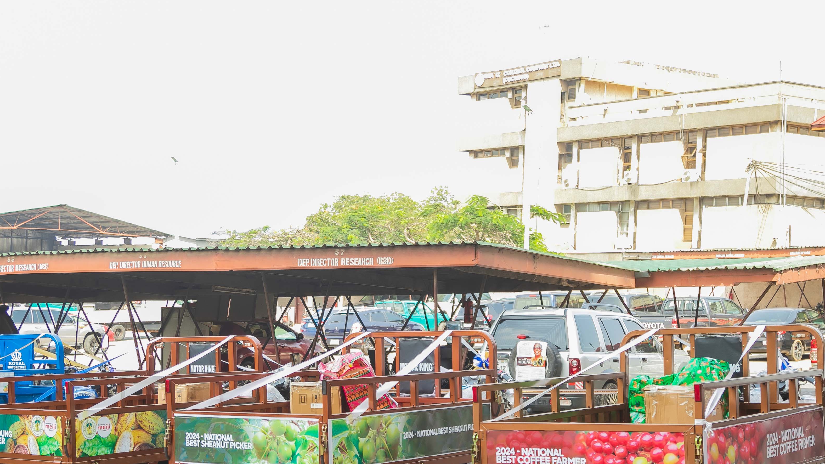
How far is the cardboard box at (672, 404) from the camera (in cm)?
735.9
